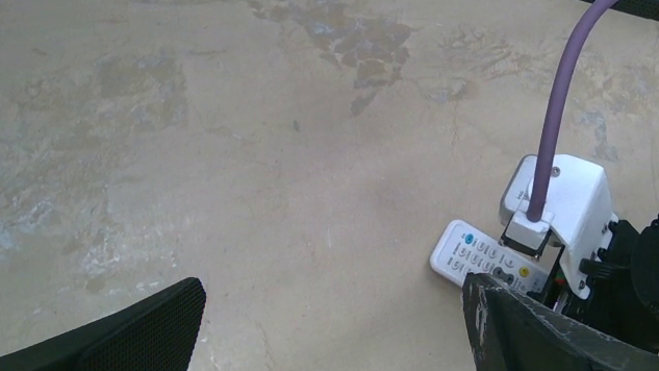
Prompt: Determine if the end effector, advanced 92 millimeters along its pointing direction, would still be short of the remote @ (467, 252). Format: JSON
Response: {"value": true}

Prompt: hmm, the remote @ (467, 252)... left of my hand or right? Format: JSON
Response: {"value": "right"}

